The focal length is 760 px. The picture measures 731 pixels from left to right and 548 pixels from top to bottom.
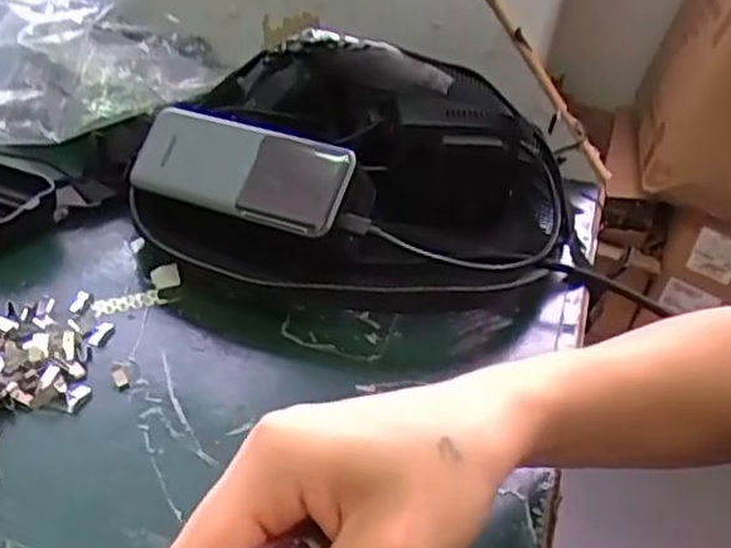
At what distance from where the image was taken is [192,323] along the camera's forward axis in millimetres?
408

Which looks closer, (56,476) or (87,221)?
(56,476)

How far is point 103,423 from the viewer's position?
0.345m

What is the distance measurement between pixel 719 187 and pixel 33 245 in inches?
48.62

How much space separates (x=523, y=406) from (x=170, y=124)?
0.293 m

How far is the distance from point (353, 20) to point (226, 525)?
429 mm

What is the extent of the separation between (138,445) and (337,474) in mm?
153

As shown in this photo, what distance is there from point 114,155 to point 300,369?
21.2cm

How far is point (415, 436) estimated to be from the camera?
0.229 meters

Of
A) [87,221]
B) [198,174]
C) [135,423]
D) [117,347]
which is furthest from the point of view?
[87,221]

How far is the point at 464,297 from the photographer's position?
1.306 feet

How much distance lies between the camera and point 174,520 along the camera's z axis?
12.12 inches

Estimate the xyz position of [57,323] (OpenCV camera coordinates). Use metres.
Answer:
(-0.157, 0.025, 0.390)

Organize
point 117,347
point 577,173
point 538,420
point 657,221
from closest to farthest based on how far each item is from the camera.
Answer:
1. point 538,420
2. point 117,347
3. point 577,173
4. point 657,221

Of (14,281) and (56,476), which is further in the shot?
(14,281)

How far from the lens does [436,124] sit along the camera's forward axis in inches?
18.01

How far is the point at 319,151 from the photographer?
0.417m

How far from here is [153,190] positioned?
0.436m

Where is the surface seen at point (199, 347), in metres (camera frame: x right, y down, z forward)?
(-0.085, 0.037, 0.390)

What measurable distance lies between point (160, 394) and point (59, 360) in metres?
0.053

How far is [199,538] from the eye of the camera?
215 mm

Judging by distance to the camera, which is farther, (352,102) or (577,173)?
(577,173)

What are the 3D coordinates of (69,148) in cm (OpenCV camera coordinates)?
(-19.5, -8.3, 50.5)
